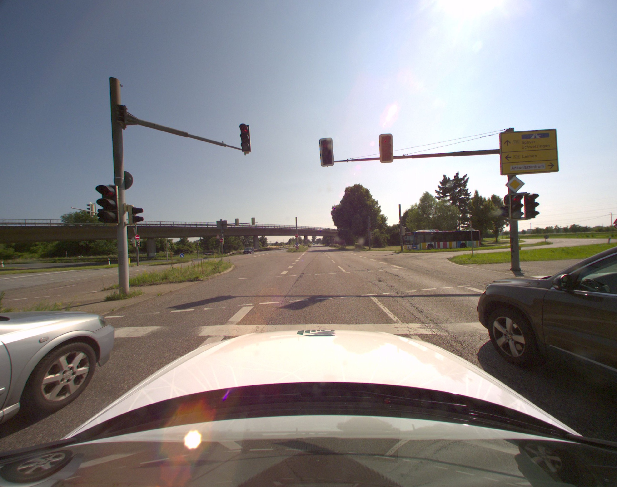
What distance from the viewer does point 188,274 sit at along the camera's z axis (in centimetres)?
1041

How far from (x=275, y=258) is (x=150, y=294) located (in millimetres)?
18307

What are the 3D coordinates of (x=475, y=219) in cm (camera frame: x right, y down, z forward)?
(3537, -479, 5029)

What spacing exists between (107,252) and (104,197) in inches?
3465

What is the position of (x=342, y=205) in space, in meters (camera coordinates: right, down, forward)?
(6.69, -8.17, 52.26)

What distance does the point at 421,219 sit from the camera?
4531 cm

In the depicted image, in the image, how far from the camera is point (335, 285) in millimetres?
8218

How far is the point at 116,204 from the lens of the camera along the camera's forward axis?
6841mm

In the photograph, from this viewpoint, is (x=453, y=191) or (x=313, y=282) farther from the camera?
(x=453, y=191)

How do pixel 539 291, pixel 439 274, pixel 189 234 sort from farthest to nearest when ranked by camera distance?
pixel 189 234
pixel 439 274
pixel 539 291

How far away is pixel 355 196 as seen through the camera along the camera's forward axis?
5116 cm

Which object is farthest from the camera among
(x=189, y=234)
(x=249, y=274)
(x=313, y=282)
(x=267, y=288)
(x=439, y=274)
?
(x=189, y=234)

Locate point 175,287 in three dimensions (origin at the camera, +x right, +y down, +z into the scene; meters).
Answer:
(-5.17, 1.68, 8.66)

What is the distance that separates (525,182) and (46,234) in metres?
60.8

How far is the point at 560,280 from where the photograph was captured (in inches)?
88.4

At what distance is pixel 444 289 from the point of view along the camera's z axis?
7.09 meters

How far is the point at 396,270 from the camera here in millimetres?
11871

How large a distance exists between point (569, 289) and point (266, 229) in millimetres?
72212

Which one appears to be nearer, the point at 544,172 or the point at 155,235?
the point at 544,172

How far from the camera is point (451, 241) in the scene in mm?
34497

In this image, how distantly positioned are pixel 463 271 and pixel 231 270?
12.4 metres

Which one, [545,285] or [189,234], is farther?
[189,234]

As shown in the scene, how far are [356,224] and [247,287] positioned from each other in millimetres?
43453
